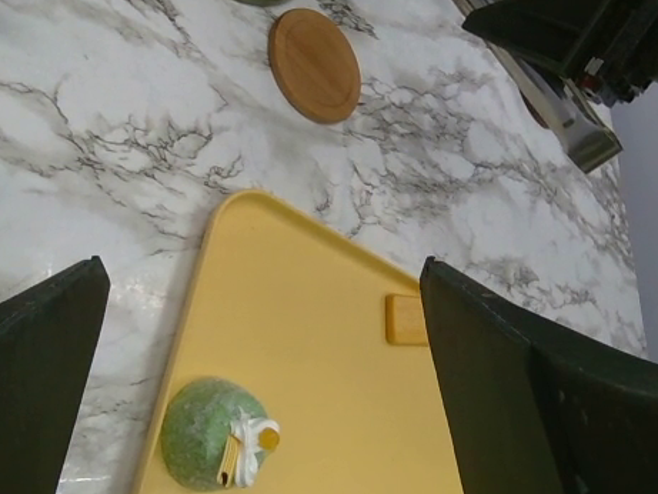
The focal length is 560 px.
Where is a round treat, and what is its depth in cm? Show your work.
Pixel: (201, 413)
Endpoints: (175, 479), (233, 384)
Size in pixels = sqrt((233 - 175)^2 + (479 - 384)^2) = 111 px
True size ≈ 5.3 cm
Distance from the camera = focal length * true size / size in pixels = 560 * 5.3 / 111 = 26.7 cm
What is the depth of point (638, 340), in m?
0.738
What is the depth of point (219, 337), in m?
0.315
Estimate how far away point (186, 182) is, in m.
0.327
